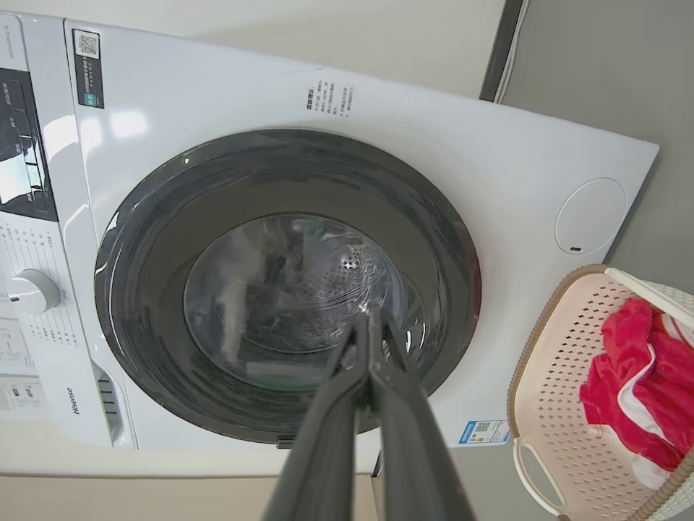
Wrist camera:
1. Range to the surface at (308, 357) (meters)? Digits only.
0.573
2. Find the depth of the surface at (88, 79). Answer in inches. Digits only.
14.3
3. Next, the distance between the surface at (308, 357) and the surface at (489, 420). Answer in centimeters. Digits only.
36.6
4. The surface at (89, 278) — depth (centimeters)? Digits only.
45.8
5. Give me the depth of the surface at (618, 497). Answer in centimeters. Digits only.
41.5
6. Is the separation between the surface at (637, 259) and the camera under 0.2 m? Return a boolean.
false
